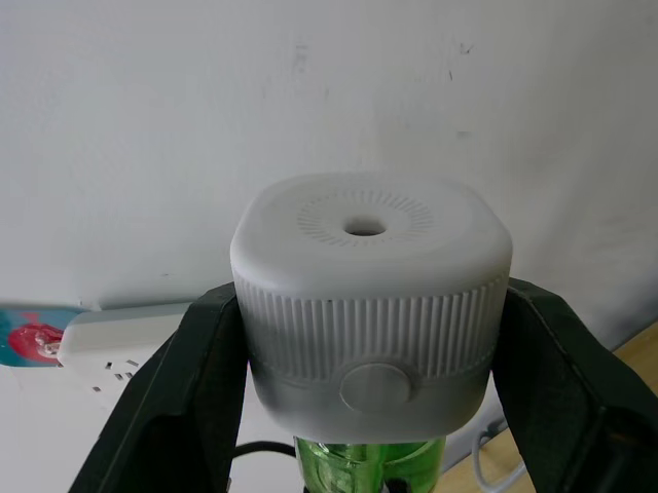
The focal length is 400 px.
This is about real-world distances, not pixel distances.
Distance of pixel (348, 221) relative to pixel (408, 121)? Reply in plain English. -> 11.0 centimetres
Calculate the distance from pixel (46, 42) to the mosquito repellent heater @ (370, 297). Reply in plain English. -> Looks like 15.8 centimetres.
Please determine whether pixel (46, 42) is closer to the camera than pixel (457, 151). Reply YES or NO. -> YES
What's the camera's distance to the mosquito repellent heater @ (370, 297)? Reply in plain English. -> Somewhere near 6.7 centimetres.
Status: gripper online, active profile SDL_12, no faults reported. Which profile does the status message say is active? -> SDL_12
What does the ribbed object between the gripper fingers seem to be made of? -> It seems to be made of white plastic.
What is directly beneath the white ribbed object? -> A green see-through item is beneath the white ribbed object.
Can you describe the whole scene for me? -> Two dark gripper fingers hold a white ribbed device with a small hole in its top, and a green translucent part shows below it. Behind it is a plain pale surface with a few marks. A white item and a blue and red patch are at the left, with a wooden surface and a pale cable at the lower right.
